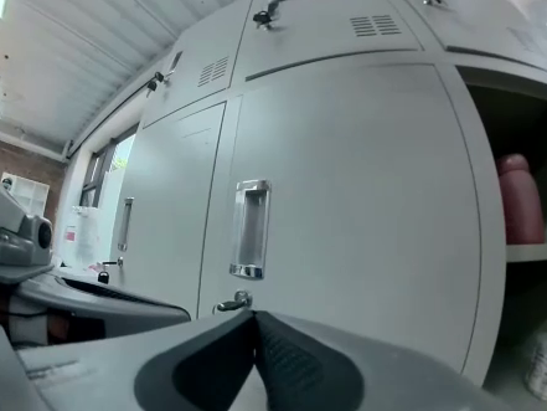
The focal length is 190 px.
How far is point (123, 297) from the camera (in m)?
0.10
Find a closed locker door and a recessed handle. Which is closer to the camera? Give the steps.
Closed locker door: pixel (355, 196), depth ~ 16.2 cm
Recessed handle: pixel (249, 227), depth ~ 20.4 cm
Depths: 16.2 < 20.4
Closer to the camera: closed locker door
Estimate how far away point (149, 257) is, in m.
0.28
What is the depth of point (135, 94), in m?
1.65
